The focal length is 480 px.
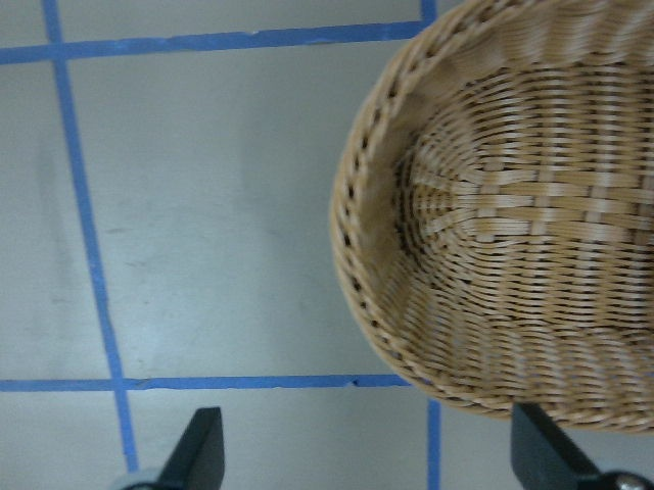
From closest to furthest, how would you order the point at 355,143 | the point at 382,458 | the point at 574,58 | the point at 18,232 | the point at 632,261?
the point at 355,143 < the point at 574,58 < the point at 632,261 < the point at 18,232 < the point at 382,458

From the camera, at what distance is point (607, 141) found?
0.293 metres

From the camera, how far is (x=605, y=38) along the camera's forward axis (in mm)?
262

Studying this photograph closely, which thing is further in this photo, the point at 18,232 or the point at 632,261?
the point at 18,232

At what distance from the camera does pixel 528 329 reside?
1.039 feet

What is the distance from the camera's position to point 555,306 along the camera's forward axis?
31.8 cm

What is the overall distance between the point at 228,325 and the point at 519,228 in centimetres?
21.1

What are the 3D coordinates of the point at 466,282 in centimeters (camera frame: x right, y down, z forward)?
(9.4, 2.5, 32.5)

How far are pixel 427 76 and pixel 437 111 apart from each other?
0.051 meters

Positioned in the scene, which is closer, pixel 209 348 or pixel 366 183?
pixel 366 183

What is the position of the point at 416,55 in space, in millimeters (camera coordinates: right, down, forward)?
(42, -92, 231)

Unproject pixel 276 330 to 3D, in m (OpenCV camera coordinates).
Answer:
(-0.038, 0.061, 0.342)

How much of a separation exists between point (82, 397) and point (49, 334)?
0.055 metres

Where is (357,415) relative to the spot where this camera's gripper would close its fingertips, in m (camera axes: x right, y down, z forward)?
(0.009, 0.071, 0.196)

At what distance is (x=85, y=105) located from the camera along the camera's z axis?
31.0cm

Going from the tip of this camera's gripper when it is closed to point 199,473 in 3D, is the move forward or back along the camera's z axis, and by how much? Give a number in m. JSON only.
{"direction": "back", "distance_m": 0.039}

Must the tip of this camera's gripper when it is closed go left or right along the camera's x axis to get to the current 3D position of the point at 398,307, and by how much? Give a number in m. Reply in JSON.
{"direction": "right", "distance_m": 0.031}

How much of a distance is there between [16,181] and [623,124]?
15.66 inches

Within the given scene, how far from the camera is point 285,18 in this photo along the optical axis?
0.290m

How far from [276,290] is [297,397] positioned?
8.6 cm

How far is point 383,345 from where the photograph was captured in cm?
27.1

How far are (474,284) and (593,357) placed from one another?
8.6 cm

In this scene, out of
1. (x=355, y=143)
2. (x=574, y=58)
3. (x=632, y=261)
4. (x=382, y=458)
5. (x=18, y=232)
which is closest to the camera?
(x=355, y=143)

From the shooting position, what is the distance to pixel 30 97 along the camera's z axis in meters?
0.310

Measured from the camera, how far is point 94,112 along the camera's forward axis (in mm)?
310

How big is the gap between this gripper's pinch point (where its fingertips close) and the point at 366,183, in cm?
12.6

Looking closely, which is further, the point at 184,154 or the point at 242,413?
the point at 242,413
